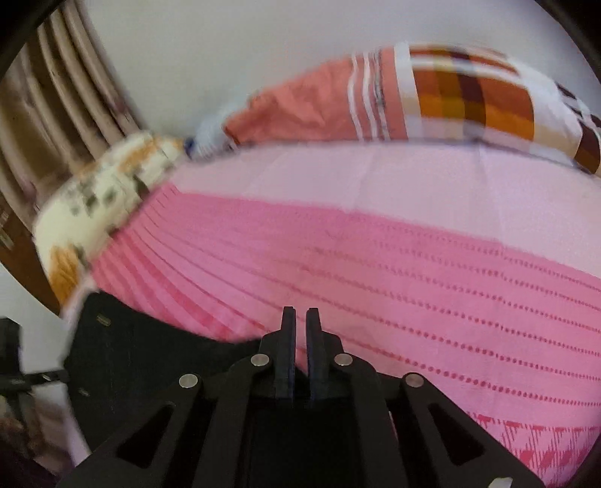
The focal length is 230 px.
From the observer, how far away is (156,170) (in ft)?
1.705

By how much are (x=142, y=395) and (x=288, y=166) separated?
1.125ft

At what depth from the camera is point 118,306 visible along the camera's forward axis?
22.4 cm

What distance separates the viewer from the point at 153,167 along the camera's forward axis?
0.513 metres

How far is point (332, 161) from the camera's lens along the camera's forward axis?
0.992ft

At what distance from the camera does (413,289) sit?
15.6 centimetres

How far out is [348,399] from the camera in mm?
62

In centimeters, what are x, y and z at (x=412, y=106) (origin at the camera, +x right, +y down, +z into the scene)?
(14.2, -18.7, 22.5)

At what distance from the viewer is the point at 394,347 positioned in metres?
0.137

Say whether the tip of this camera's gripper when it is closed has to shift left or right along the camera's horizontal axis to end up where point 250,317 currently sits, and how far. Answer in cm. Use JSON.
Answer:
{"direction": "left", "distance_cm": 4.4}

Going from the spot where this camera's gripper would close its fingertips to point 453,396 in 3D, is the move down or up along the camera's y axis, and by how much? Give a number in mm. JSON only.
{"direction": "down", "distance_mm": 52}

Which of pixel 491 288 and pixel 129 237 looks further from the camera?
pixel 129 237

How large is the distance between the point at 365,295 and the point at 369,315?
16mm

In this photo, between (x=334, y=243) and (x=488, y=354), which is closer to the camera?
(x=488, y=354)

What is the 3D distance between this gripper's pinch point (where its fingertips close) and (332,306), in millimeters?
50

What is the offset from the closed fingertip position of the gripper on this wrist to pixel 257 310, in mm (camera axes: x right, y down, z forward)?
(-37, 11, 64)

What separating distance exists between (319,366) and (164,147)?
696 mm

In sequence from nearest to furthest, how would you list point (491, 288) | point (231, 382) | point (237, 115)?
point (231, 382) < point (491, 288) < point (237, 115)

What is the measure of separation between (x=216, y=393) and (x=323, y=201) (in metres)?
0.223

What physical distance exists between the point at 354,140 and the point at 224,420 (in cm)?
35.8

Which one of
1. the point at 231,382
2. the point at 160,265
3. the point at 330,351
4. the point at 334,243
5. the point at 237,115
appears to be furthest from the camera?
the point at 237,115

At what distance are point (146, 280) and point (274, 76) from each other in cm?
50.9

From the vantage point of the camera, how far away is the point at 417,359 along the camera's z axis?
0.412 ft

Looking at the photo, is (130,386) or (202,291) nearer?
(130,386)

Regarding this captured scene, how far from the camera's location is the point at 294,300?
0.616ft

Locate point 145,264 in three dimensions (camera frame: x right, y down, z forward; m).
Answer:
(-0.248, 0.016, 0.316)

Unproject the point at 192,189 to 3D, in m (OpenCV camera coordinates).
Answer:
(-0.219, -0.133, 0.425)
